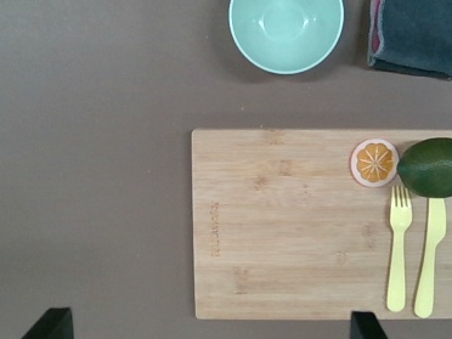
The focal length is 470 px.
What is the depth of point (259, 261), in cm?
57.5
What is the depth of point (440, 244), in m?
0.567
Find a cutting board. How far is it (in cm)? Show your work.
Position in the image: (291, 237)
Opposite edges: (331, 130), (331, 318)
Size in pixels = 318 − 130 = 188 px
Real size ≈ 23.6 cm
Depth = focal length × real size ÷ size in pixels = 470 × 23.6 ÷ 188 = 59.0 cm
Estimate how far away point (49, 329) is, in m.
0.133
